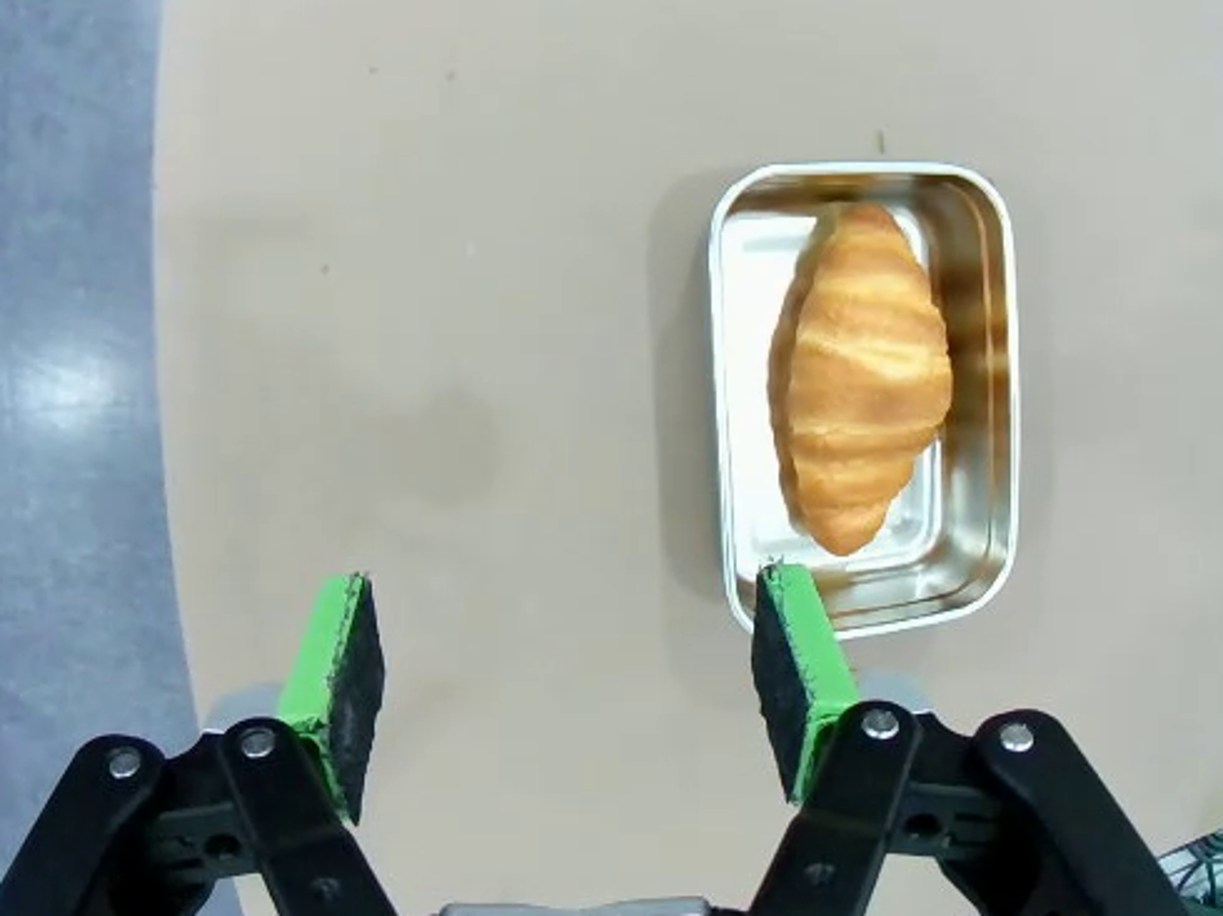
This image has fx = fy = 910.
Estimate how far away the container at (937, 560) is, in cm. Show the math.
True size ~ 19.7 cm
Edge pixels: (857, 162), (874, 631)
Size in the image = sqrt((874 - 857)**2 + (631 - 162)**2) = 469 px
Distance = focal length * true size / size in the image = 910 * 19.7 / 469 = 38.2 cm
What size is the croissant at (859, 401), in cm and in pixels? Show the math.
True size ~ 14.7 cm
Edge pixels: (859, 203), (859, 547)
Size in the image = 547 - 203 = 344 px
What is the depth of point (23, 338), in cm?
113.4
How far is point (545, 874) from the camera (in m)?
0.393
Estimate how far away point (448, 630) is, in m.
0.378
